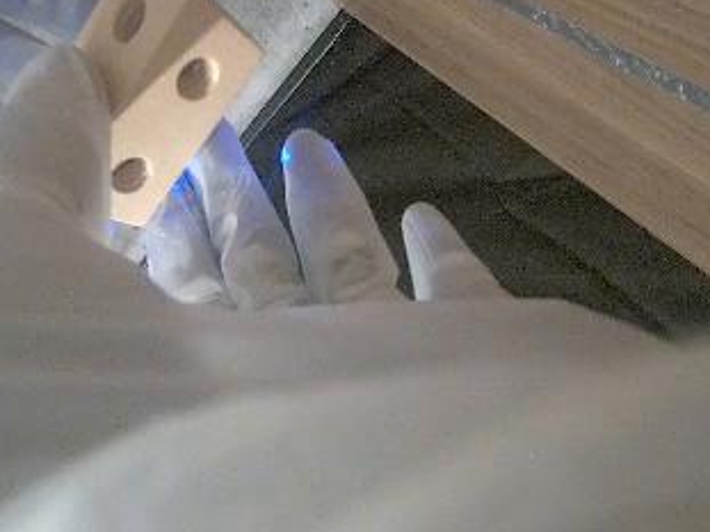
**Question:** From this vantage point, how far off is the point at (x=683, y=76), in mm? Roughly is fine.
**Answer:** 270

**Question:** Give me the direct distance from the point at (x=640, y=97) to the point at (x=631, y=220). Use mm. Roughly is fine.
**Answer:** 233

**Question:** Could you estimate how far the point at (x=544, y=135) is from the camera, in mm? Roughly is fine.
**Answer:** 511

